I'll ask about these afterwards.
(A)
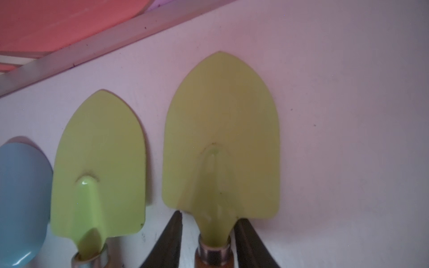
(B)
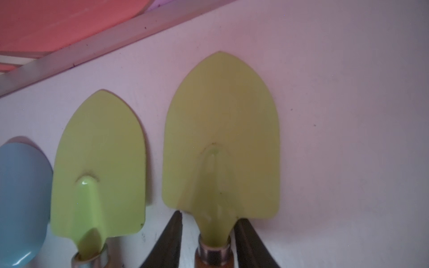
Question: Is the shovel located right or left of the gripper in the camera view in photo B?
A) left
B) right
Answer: A)

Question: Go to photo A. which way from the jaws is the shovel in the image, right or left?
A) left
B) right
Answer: A)

